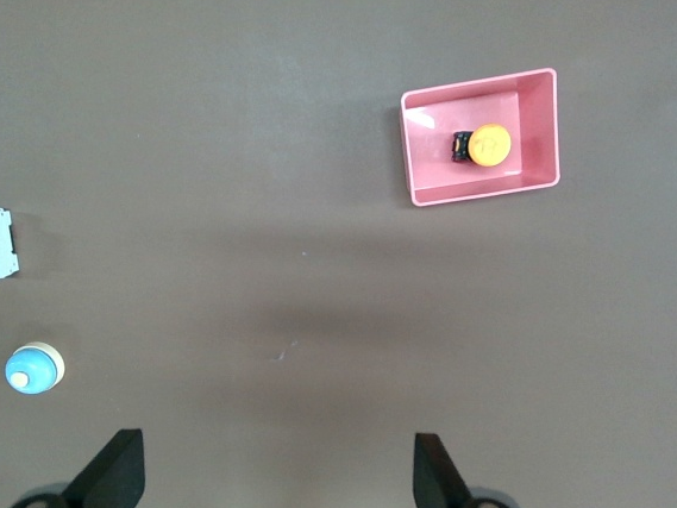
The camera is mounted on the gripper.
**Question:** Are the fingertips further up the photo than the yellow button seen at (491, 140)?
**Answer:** No.

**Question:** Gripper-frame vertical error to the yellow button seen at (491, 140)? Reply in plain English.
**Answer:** About 155mm up.

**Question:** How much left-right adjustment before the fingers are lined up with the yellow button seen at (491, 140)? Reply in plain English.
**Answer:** About 180mm right.

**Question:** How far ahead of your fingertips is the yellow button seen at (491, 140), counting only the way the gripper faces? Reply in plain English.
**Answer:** 283mm forward.

